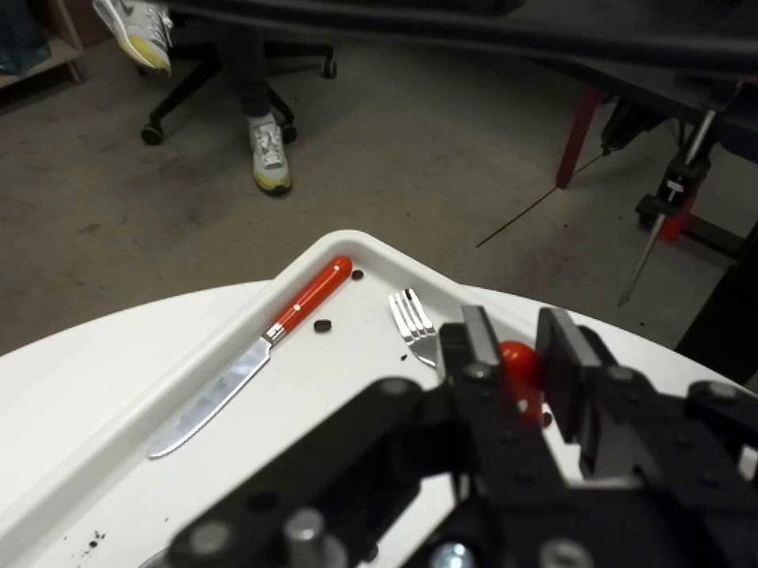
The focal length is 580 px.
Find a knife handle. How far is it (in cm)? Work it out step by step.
Location: (332, 274)
Endpoints: (267, 339), (349, 259)
Span in the image = √((349 - 267)² + (339 - 259)²) = 115 px
Physical span ≈ 9.6 cm
Distance = focal length · physical span / span in the image = 580 · 9.6 / 115 = 48.4 cm
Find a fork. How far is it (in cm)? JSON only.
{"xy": [417, 330], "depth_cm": 45.9}
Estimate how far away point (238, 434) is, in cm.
39.8
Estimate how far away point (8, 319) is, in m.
1.376
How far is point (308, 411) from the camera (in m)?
0.413
